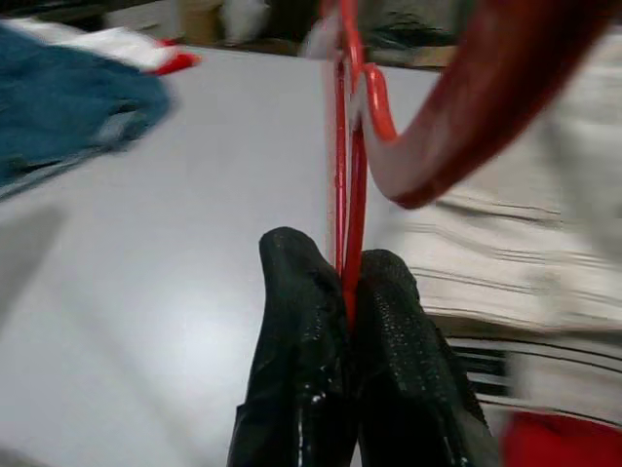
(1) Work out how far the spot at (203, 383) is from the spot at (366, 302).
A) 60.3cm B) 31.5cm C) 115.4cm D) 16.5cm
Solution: D) 16.5cm
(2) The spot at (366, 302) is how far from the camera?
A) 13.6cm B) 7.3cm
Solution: B) 7.3cm
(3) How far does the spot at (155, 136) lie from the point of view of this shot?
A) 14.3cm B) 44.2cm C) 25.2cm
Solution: B) 44.2cm
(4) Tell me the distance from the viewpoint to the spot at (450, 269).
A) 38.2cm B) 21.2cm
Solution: B) 21.2cm
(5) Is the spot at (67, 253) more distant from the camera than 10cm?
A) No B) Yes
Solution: B) Yes
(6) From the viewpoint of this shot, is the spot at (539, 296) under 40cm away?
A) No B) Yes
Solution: B) Yes
